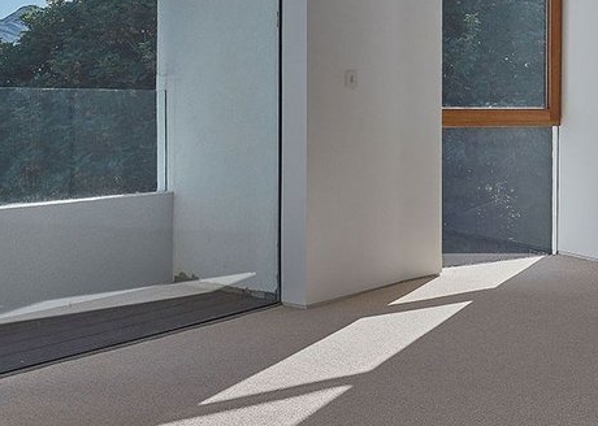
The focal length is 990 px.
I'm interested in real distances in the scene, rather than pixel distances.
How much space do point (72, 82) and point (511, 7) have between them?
4.21 m

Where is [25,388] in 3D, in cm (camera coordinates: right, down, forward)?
(-108, 70, 386)

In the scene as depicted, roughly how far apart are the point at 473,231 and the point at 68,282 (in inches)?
145

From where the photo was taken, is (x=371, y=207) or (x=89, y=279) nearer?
(x=89, y=279)

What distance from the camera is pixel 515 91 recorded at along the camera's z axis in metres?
7.51

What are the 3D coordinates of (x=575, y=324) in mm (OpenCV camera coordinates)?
(1427, 575, 5399)

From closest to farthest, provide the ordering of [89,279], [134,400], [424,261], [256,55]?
[134,400], [89,279], [256,55], [424,261]

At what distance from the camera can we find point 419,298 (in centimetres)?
597

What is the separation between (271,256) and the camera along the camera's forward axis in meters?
5.61

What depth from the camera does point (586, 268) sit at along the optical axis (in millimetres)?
7236

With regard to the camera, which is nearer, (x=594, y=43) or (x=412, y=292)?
(x=412, y=292)

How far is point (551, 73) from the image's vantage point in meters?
7.71

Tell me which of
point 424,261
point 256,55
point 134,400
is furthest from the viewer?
point 424,261

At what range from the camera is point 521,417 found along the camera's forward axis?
147 inches

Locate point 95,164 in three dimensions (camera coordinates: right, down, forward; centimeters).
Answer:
(-91, -22, 438)

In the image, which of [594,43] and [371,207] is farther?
[594,43]

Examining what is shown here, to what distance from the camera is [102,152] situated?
442 cm

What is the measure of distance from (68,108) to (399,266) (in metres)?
2.86

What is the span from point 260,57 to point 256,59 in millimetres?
32

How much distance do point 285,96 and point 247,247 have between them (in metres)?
0.88

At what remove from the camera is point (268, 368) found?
14.1 feet

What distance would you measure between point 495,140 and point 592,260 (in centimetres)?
114

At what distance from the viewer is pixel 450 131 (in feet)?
23.2
